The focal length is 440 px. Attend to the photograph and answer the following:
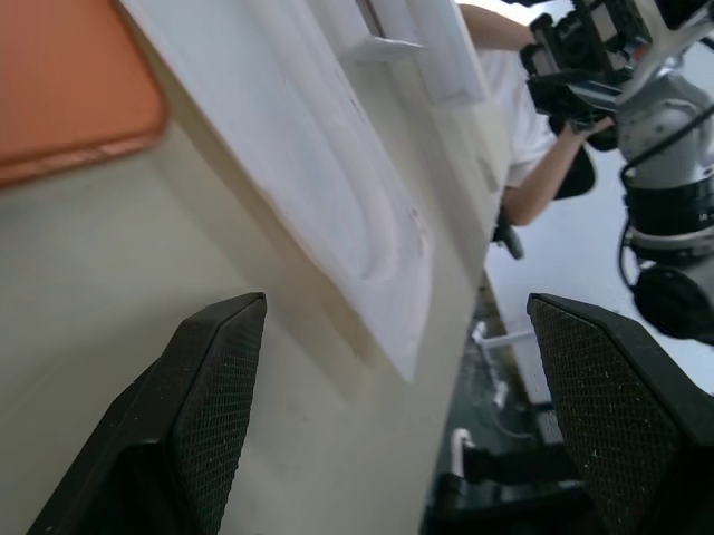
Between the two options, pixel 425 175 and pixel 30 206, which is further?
pixel 425 175

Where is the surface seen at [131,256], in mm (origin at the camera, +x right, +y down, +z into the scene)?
(-43, -3, 85)

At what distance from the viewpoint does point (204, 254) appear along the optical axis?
0.328ft

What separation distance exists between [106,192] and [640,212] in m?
0.374

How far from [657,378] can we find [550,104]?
0.806 ft

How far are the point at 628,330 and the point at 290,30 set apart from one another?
0.149 metres

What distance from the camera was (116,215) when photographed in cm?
8.4

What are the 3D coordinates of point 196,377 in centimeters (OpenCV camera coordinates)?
(-2.3, 1.5, 6.4)

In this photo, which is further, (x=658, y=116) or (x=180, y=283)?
(x=658, y=116)

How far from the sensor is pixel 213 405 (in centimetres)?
6.8

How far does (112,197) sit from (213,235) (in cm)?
2.4

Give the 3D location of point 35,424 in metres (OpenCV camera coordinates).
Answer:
(-0.048, 0.023, 0.065)

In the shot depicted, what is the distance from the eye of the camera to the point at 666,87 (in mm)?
284

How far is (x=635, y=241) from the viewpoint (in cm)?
36.0

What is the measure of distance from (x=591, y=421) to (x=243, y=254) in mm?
83

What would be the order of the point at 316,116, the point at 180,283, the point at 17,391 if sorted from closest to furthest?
the point at 17,391, the point at 180,283, the point at 316,116

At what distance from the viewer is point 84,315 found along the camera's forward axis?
0.074 m

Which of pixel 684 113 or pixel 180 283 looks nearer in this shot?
pixel 180 283

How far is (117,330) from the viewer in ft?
0.253

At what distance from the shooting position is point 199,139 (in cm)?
10.7

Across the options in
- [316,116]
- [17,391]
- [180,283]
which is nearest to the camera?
[17,391]

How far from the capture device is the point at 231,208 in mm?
110

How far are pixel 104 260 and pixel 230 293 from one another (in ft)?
0.098
